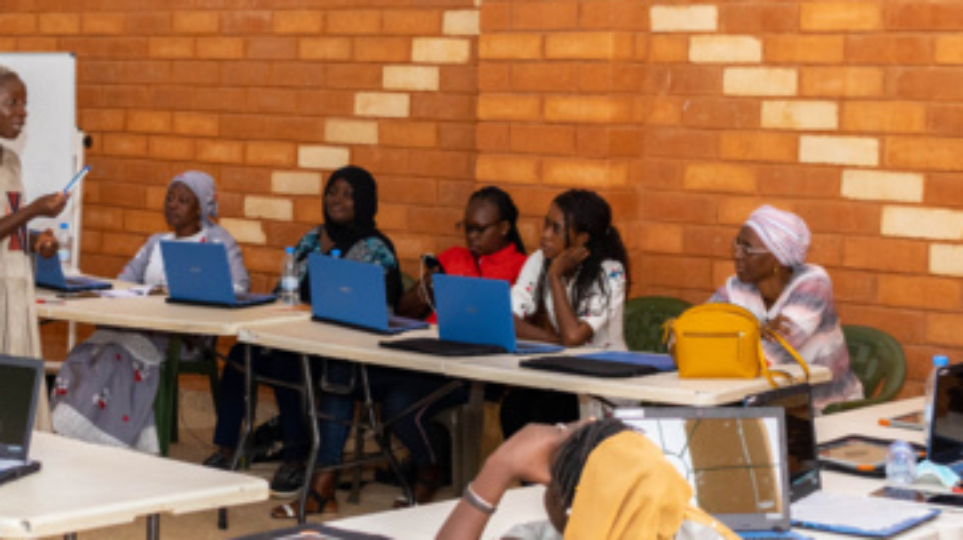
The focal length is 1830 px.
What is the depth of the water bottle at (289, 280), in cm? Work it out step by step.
Edge pixels: (290, 246), (288, 306)
Real size ≈ 22.7 cm
Size in the image = √((290 - 288)² + (306 - 246)²) = 60 px
Distance from the camera = focal length · real size / size in the image = 1830 · 22.7 / 60 = 692.4 cm
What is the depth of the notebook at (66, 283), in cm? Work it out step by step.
Edge pixels: (33, 279), (111, 282)
Real size ≈ 29.9 cm
Size in the image = √((111 - 33)² + (282 - 279)²) = 78 px
Distance from the camera = focal length · real size / size in the image = 1830 · 29.9 / 78 = 701.5 cm
